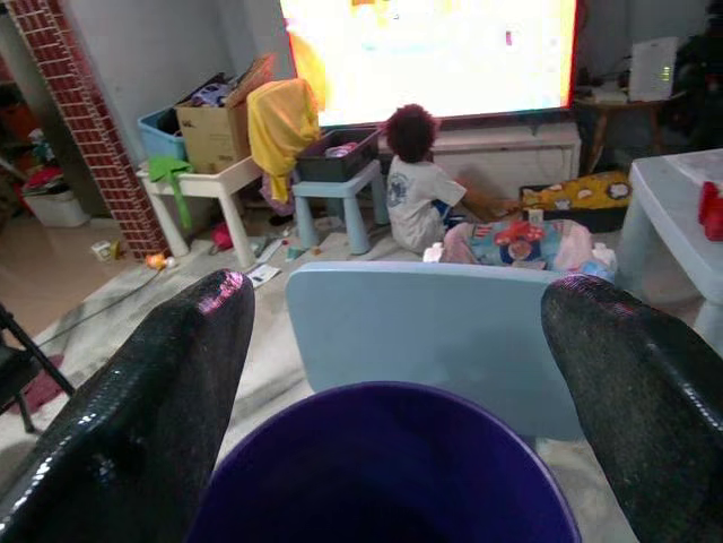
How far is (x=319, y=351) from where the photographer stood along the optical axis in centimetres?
55.7

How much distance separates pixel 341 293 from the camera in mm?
509

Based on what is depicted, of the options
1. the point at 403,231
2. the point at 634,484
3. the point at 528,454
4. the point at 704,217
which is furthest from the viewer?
the point at 403,231

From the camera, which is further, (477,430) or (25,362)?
(25,362)

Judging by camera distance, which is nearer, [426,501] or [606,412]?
[606,412]

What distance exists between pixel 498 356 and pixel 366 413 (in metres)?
0.151

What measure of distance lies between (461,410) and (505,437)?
0.040 meters

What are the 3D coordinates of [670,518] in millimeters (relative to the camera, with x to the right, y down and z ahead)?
(45, 37, 67)

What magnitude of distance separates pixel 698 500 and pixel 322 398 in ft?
1.153

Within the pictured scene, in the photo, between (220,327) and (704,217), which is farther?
(704,217)

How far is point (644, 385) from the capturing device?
0.219 feet

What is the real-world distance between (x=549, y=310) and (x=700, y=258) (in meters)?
0.740

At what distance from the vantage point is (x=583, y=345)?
0.084 m

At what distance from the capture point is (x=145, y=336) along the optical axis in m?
0.070

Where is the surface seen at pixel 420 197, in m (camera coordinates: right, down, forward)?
(0.202, -0.232, 1.566)

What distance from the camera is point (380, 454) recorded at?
432 millimetres

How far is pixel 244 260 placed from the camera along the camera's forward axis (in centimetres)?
177.2

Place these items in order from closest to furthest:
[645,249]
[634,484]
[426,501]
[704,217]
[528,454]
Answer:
[634,484], [528,454], [426,501], [704,217], [645,249]

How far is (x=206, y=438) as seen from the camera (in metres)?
0.074

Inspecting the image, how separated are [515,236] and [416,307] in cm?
91.4

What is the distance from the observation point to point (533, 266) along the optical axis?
122.7 centimetres

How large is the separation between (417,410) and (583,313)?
1.083 ft

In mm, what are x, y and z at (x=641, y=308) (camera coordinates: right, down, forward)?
(47, 7, 76)
